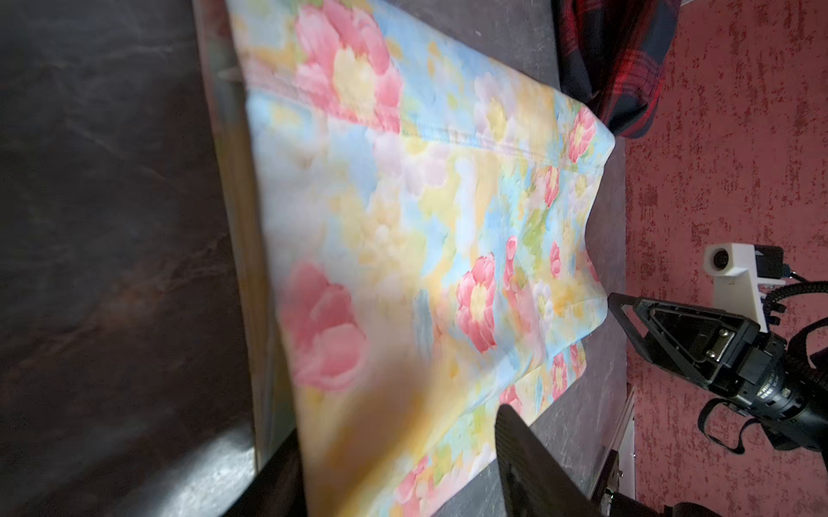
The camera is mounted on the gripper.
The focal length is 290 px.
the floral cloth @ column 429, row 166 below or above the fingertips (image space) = above
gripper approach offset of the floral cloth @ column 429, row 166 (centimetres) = 5.5
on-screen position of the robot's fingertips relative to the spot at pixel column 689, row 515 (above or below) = above
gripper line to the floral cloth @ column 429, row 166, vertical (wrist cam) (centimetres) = up 6.6
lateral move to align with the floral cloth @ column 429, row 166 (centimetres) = right 0.9
